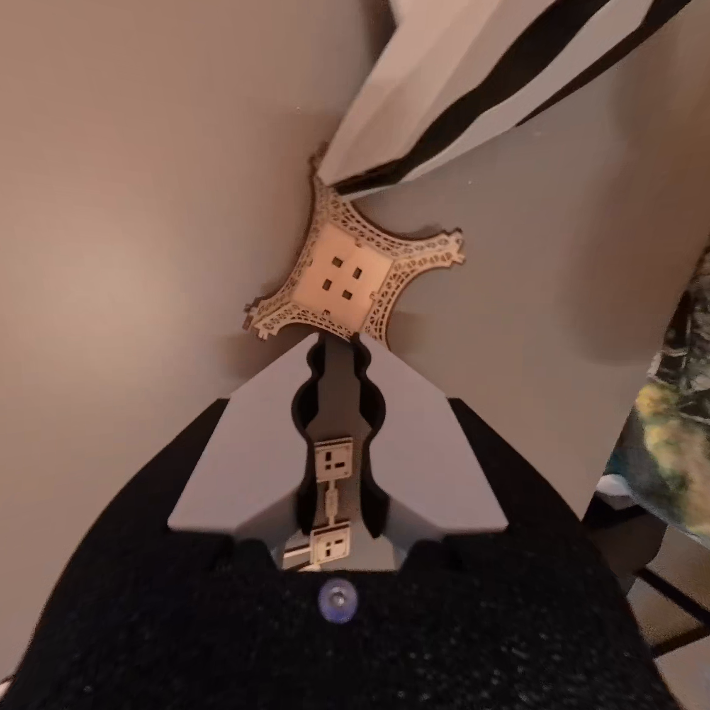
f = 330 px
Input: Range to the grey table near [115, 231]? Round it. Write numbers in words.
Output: Twelve centimetres
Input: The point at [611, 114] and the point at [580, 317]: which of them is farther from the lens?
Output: The point at [580, 317]
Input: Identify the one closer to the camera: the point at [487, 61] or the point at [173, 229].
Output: The point at [487, 61]
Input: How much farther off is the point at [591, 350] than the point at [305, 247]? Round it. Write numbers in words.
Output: Nine centimetres
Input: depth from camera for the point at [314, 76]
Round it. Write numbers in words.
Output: Thirteen centimetres
